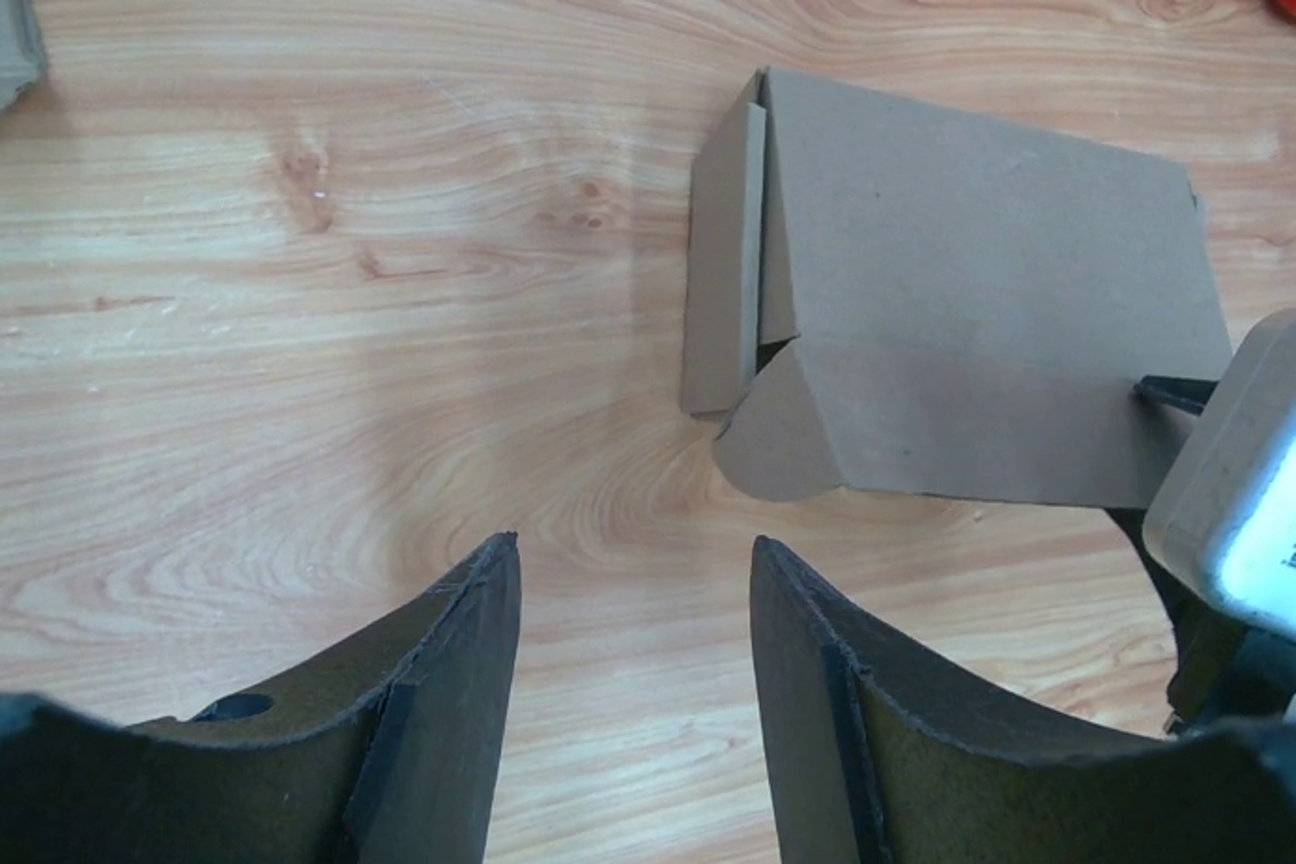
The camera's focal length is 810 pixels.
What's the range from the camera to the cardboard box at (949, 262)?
0.240 m
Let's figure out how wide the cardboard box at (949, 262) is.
0.178 m
